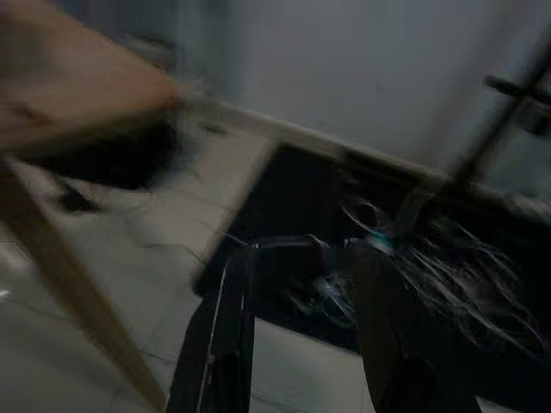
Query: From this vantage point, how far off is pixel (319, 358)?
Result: It's 33.9 in away.
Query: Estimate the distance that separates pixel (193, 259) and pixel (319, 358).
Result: Straight line: 17.0 in.
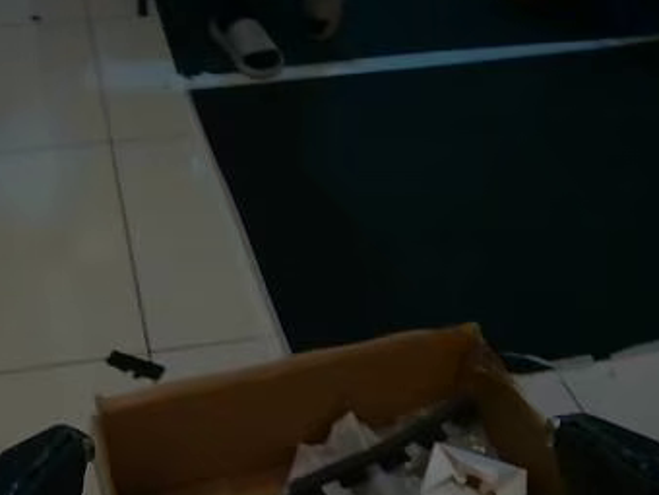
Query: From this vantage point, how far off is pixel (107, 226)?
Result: It's 48.9 in away.
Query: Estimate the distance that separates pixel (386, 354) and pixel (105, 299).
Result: Straight line: 17.8 in.
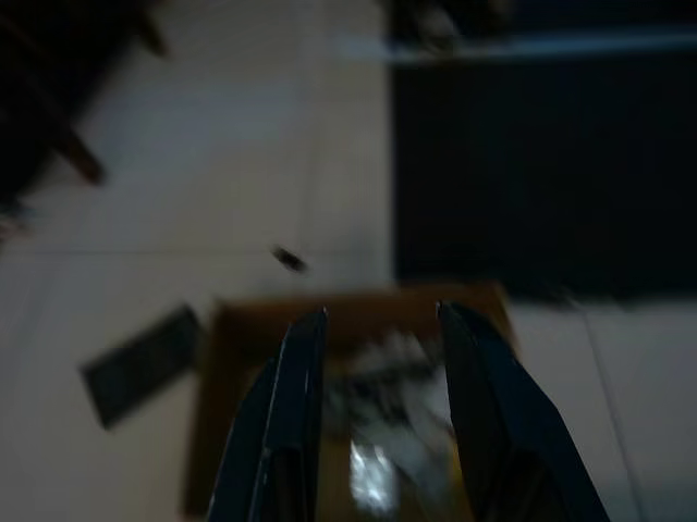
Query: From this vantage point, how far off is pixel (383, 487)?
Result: It's 25.4 in away.
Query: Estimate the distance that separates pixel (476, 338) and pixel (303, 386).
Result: Straight line: 1.4 in.
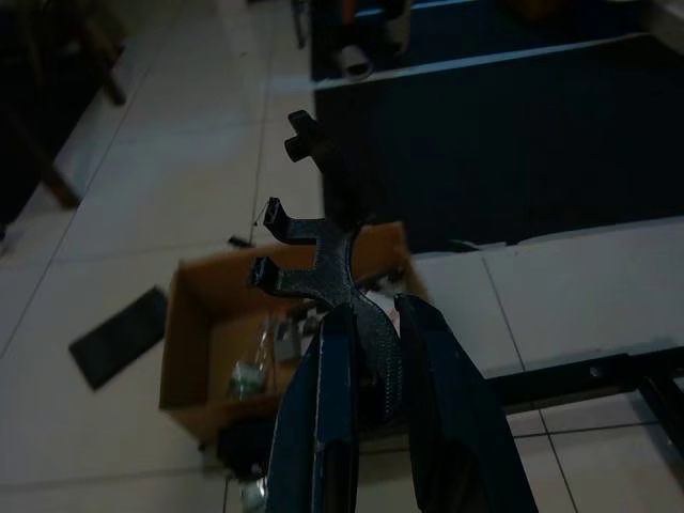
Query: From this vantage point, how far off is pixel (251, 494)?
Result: It's 25.8 in away.
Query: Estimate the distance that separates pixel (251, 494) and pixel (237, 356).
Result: Straight line: 11.0 in.
